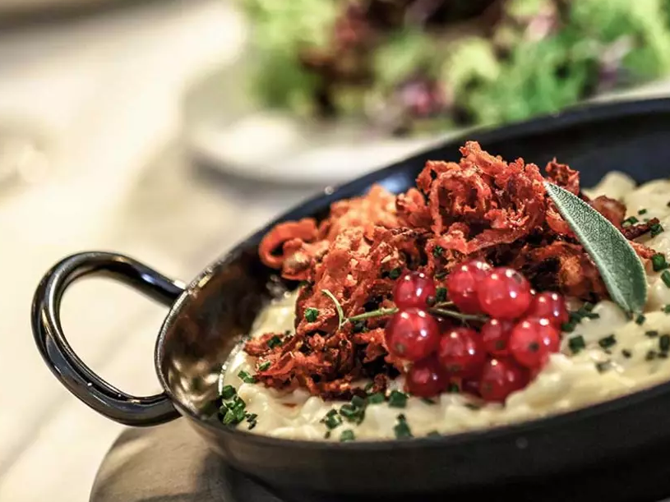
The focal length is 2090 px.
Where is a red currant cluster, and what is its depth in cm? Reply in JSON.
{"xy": [473, 333], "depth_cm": 41.5}
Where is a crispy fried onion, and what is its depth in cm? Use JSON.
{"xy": [417, 244], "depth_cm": 45.1}
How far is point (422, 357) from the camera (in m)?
0.414
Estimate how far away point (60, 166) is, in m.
0.696
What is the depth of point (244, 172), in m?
0.629
